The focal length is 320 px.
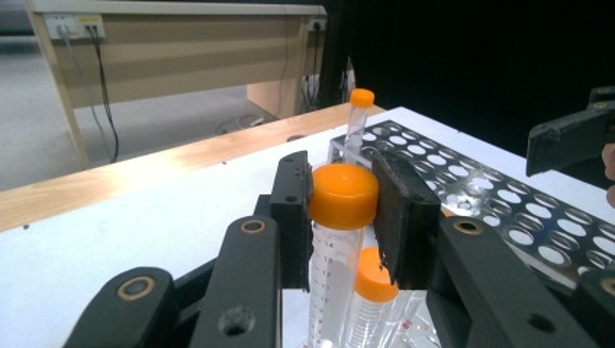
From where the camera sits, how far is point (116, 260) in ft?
0.859

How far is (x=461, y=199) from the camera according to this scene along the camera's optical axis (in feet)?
0.841

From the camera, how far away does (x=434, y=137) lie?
0.526 m

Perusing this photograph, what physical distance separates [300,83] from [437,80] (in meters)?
0.859

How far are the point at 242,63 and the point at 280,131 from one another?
3.992 feet

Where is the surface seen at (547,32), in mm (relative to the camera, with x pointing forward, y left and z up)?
(888, -683, 403)

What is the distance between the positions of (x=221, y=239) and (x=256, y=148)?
8.44 inches

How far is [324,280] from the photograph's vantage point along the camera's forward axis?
10.1 centimetres

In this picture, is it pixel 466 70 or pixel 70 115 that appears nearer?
pixel 466 70

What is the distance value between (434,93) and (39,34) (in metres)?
1.452

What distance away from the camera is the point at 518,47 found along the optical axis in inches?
37.48

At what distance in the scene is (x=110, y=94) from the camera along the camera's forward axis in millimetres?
1322

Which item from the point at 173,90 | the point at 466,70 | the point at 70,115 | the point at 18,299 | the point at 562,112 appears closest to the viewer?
the point at 18,299

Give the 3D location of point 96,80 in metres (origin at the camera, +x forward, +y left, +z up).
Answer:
(1.259, 0.850, 0.378)

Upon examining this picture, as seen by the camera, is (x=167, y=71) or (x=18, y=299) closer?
(x=18, y=299)

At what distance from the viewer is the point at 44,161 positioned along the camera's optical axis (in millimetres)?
1542

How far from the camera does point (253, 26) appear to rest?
1547 mm
